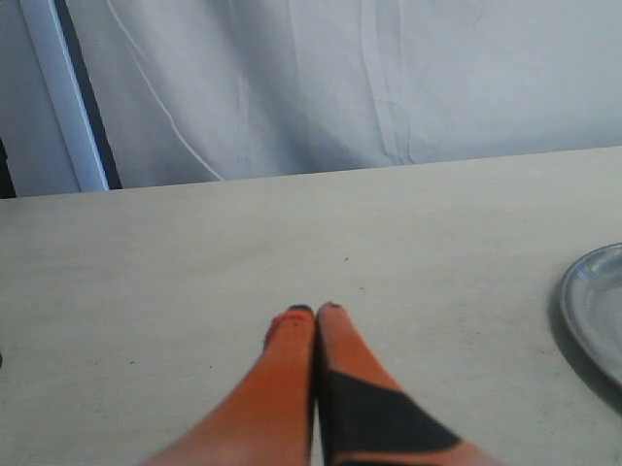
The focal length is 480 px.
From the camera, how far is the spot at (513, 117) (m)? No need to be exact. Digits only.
0.75
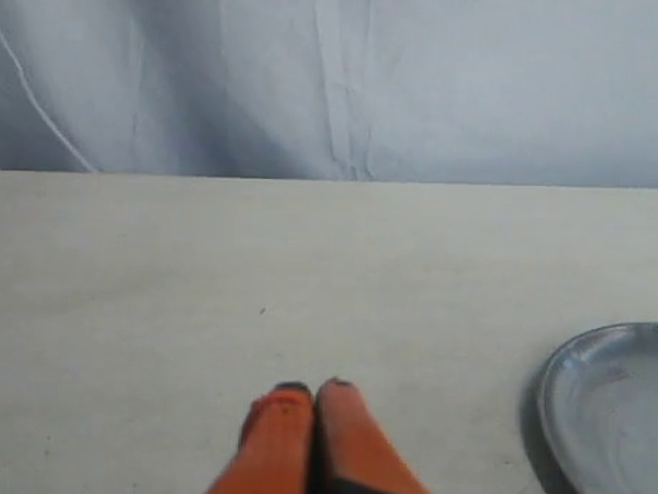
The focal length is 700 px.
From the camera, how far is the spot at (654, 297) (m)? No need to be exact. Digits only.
0.58
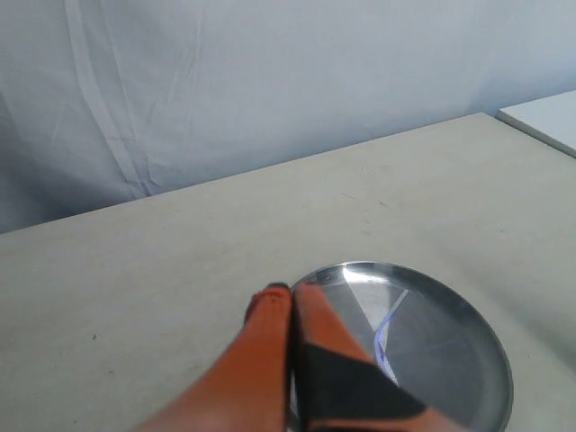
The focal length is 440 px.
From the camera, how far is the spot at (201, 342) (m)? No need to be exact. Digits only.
0.50
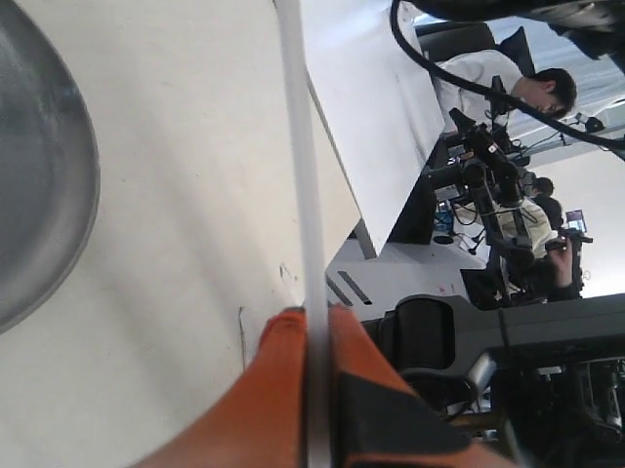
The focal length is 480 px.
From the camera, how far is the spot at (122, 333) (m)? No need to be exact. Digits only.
0.34
